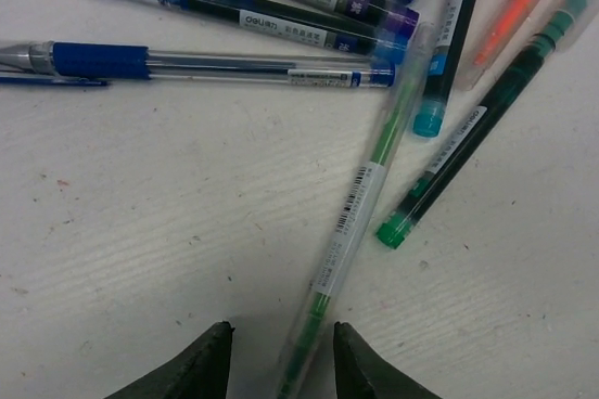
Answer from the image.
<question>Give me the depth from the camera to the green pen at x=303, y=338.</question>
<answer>15.2 cm</answer>
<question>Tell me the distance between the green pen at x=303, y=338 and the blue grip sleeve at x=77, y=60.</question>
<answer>12.0 cm</answer>
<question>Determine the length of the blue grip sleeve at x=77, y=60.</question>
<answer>2.9 cm</answer>
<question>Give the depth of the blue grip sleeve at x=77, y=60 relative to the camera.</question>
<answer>13.7 cm</answer>
